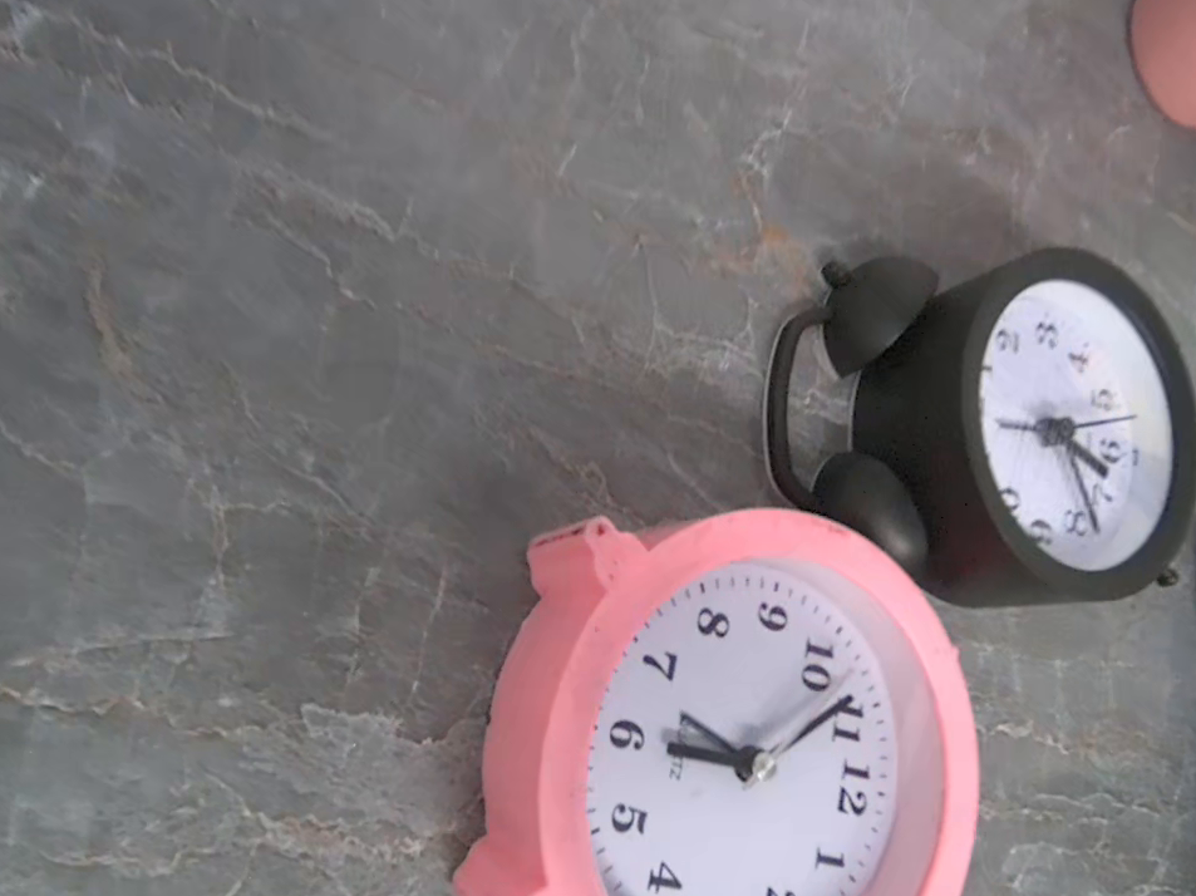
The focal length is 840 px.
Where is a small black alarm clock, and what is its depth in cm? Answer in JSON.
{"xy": [1019, 466], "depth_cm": 22.0}
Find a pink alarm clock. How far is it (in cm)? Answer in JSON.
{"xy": [734, 753], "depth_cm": 18.6}
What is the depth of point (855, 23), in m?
0.25
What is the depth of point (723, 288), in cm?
22.5
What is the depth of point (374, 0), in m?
0.19
